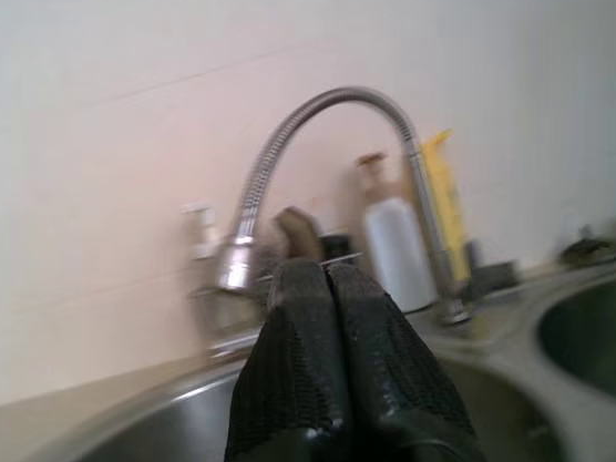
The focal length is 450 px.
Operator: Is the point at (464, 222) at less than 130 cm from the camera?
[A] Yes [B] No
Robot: [A]
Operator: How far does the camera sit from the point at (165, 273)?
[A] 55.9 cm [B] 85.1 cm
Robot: [A]
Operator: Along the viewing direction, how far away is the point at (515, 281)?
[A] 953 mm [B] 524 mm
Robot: [B]
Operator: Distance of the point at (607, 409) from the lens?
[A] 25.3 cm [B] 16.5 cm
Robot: [A]
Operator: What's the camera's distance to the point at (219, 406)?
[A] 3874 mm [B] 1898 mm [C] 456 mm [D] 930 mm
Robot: [C]
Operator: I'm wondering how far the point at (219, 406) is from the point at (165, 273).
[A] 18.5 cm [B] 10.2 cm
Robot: [A]
